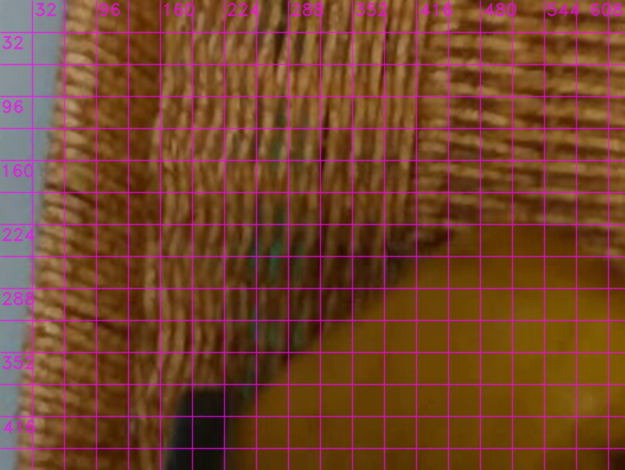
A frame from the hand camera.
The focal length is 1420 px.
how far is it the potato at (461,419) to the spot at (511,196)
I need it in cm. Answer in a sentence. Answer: As the crow flies, the potato at (461,419) to the spot at (511,196) is 6.9 centimeters.
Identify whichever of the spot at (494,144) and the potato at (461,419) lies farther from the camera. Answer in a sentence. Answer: Depth comparison of the spot at (494,144) and the potato at (461,419): the farther is the spot at (494,144).
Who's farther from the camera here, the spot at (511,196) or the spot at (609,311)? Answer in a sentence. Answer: Comparing how far the spot at (511,196) and the spot at (609,311) are from the camera, the farther is the spot at (511,196).
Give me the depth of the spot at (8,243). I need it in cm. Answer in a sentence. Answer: In camera coordinates, the spot at (8,243) has a depth of 34.4 centimeters.
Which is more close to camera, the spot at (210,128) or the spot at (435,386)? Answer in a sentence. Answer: Between the spot at (210,128) and the spot at (435,386), the one more in the foreground is the spot at (435,386).
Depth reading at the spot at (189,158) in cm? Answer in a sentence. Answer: The camera sees the spot at (189,158) at a depth of 26.6 centimeters.
